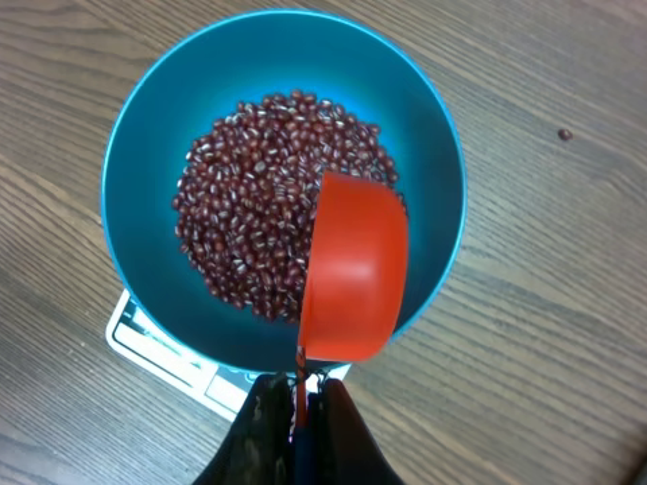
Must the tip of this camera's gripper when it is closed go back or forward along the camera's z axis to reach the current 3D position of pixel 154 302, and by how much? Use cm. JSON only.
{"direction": "forward", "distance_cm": 11.2}

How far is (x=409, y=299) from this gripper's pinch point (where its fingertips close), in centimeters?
12.1

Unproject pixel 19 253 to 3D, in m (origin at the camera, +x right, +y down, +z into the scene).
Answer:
(-0.219, 0.008, 0.307)

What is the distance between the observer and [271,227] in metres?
0.243

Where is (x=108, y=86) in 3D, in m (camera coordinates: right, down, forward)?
(-0.153, -0.111, 0.306)

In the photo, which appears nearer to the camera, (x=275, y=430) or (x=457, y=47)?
(x=275, y=430)

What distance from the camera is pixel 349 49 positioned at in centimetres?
21.0

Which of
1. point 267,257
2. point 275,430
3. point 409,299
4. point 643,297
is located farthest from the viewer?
point 643,297

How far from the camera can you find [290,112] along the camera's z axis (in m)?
0.248

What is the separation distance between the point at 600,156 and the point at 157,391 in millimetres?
340

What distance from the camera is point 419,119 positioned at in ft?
0.695

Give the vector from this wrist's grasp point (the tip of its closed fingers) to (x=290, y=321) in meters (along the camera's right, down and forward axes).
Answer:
(-0.016, 0.010, 0.151)

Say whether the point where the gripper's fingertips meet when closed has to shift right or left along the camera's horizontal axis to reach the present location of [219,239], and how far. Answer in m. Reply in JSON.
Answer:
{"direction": "left", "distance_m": 0.056}

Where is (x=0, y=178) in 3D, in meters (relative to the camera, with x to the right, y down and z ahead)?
(-0.234, -0.046, 0.308)

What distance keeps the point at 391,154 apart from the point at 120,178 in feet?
0.472

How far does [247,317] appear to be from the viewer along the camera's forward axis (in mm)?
244

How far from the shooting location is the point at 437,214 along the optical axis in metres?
0.216

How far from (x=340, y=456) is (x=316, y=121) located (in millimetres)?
213

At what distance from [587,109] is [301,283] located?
0.223 meters

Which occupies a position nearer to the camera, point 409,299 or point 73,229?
point 409,299

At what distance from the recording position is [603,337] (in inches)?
11.40

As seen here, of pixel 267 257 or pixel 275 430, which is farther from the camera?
pixel 267 257

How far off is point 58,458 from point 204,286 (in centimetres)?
18.8

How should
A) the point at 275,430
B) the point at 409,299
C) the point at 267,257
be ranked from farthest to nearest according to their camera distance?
1. the point at 267,257
2. the point at 409,299
3. the point at 275,430

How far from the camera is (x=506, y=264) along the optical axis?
29.3 cm

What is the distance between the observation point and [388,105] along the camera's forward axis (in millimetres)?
229

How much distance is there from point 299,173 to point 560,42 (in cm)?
20.1
